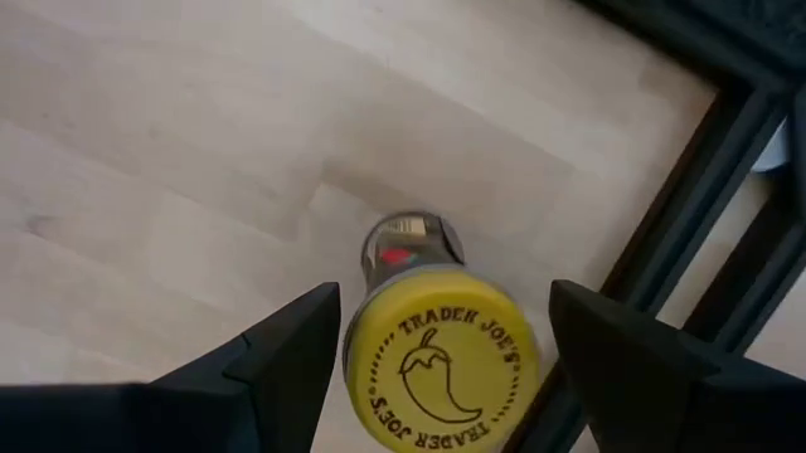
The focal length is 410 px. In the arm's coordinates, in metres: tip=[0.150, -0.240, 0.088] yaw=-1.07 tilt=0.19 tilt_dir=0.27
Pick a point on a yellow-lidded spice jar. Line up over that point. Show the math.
Yellow-lidded spice jar: at (438, 356)
Where the gripper would land: (443, 297)
Gap right in the picture ≈ -0.003 m
Gap up in the picture ≈ -0.011 m
Picture right, in the arm's axes = (cos(yaw), sin(yaw)) = (cos(-1.07), sin(-1.07)) = (0.480, -0.877)
Picture up, in the arm's axes = (-sin(yaw), cos(yaw)) = (0.877, 0.480)
Move = gap right × picture right + gap up × picture up = -0.003 × (0.480, -0.877) + (-0.011) × (0.877, 0.480) = (-0.011, -0.003) m
Target = tip + move = (0.150, -0.240) + (-0.011, -0.003) = (0.139, -0.243) m
Distance to move = √((-0.011)² + (-0.003)²) = 0.011 m
Lined up already (within 0.02 m)? 0.011 < 0.02, so yes
